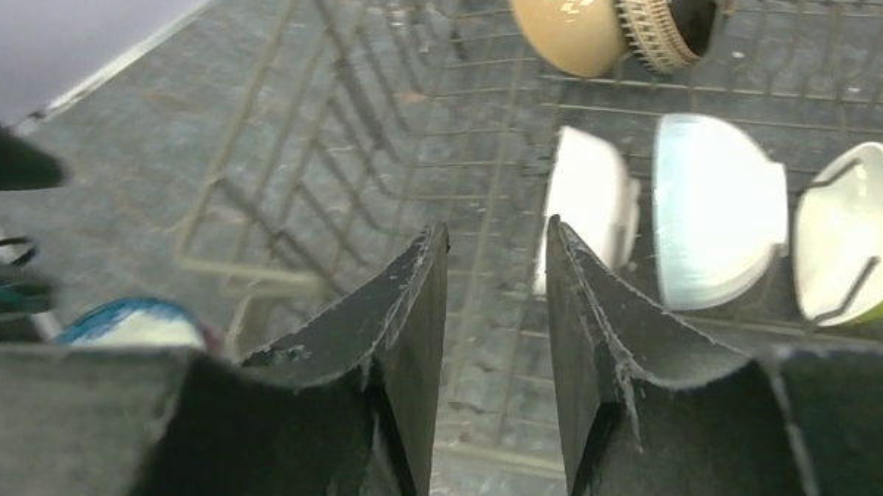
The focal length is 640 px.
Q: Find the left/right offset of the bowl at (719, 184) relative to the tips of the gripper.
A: right: 116 mm
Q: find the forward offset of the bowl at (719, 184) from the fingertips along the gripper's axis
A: 122 mm
